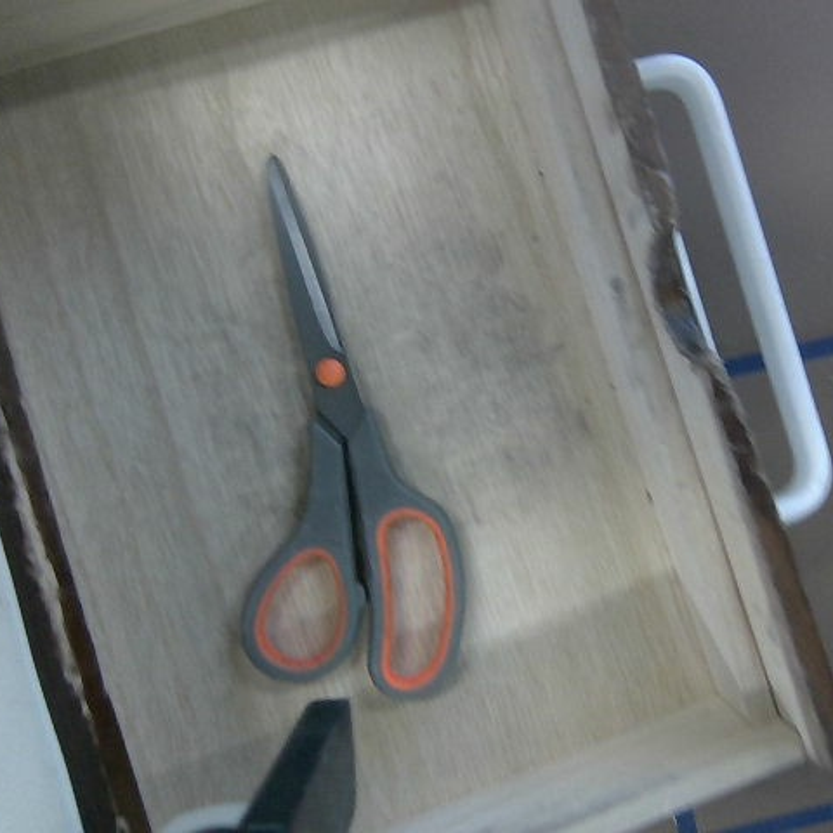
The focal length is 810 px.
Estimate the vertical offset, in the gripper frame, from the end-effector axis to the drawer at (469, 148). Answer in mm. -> up by 143
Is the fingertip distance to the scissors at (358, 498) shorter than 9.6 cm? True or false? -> False.
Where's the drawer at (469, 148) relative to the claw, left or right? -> left
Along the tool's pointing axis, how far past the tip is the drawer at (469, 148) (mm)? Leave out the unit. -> 154
